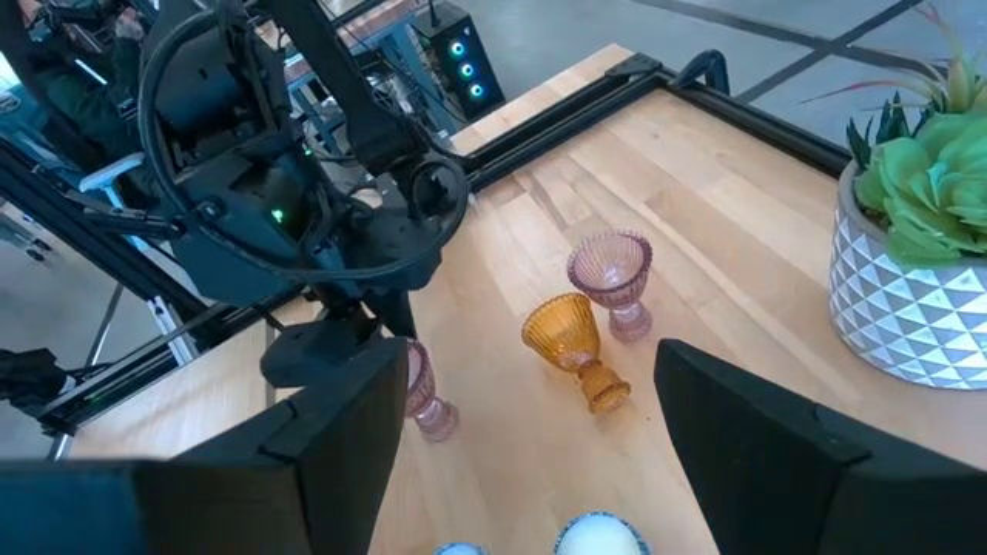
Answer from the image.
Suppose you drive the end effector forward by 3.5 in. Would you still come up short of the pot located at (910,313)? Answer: yes
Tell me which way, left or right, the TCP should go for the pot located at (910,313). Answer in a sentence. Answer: Measured against the claw, the pot located at (910,313) lies right.
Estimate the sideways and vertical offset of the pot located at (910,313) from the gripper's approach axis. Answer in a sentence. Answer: The in-plane displacement from the gripper axis to the pot located at (910,313) amounts to 9.4 in to the right and 2.7 in down.
